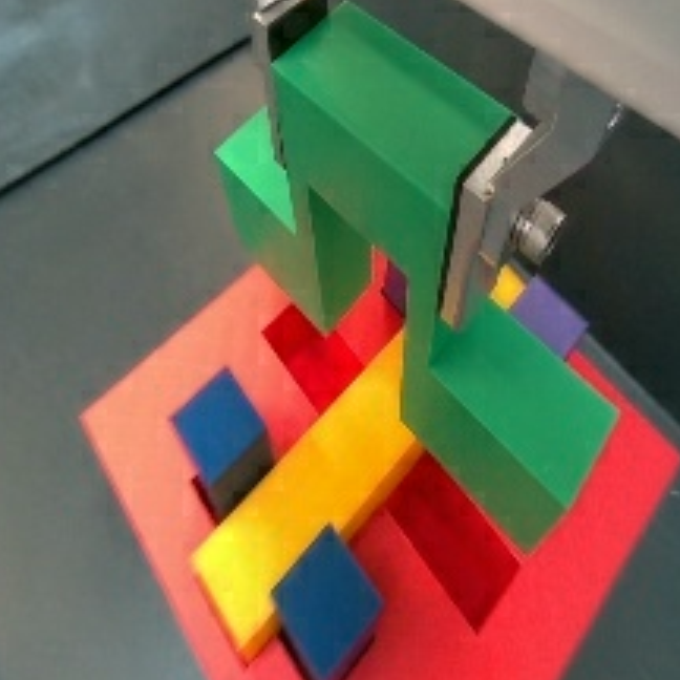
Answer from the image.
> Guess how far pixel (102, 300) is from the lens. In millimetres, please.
363 mm
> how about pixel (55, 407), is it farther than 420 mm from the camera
no
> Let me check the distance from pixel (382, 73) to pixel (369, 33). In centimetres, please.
1.3 cm
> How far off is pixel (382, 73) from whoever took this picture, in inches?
5.0 in
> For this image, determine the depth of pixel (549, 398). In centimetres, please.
14.9 cm
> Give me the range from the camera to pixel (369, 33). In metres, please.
0.133 m
